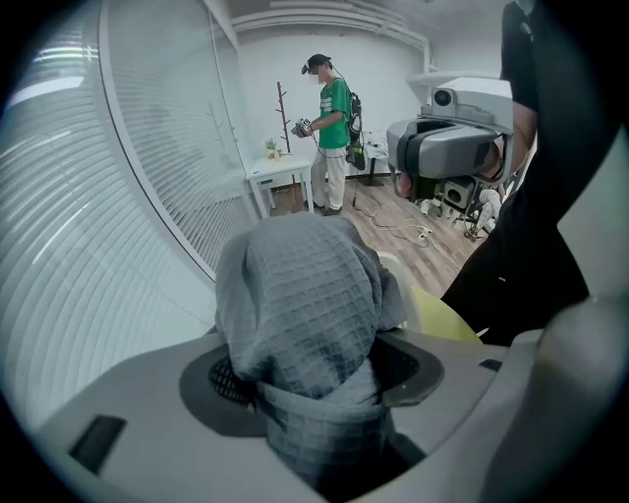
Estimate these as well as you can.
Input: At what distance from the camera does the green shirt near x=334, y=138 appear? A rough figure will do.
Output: about 4 feet
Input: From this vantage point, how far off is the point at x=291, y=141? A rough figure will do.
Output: about 6 feet
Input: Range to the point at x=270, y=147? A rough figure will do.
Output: about 4 feet
